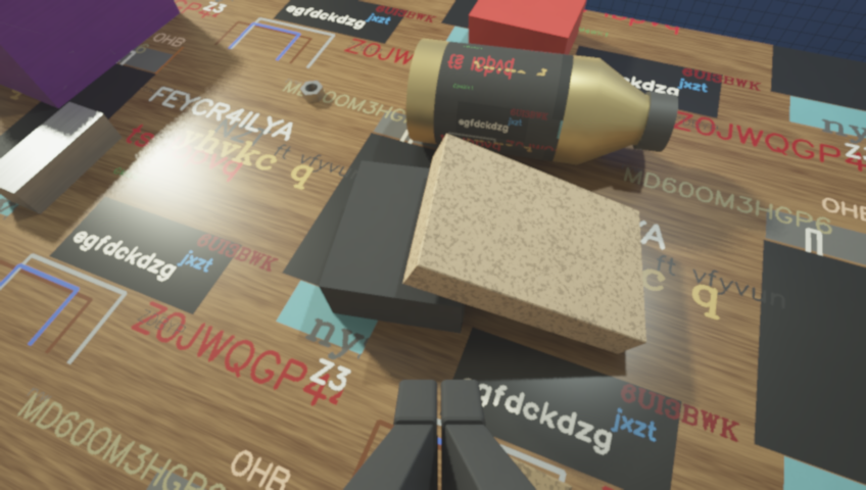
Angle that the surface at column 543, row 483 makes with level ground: 0°
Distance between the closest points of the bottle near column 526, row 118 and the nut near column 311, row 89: 2.8 in
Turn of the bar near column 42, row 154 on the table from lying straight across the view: 66°
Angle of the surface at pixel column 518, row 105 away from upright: 40°
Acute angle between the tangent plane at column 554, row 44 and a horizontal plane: 90°
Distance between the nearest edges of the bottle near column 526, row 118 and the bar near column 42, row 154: 7.3 in
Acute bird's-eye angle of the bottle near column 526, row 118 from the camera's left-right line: 13°
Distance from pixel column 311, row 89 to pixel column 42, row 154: 6.2 in
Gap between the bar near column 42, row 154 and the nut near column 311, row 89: 4.5 in
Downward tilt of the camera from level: 58°
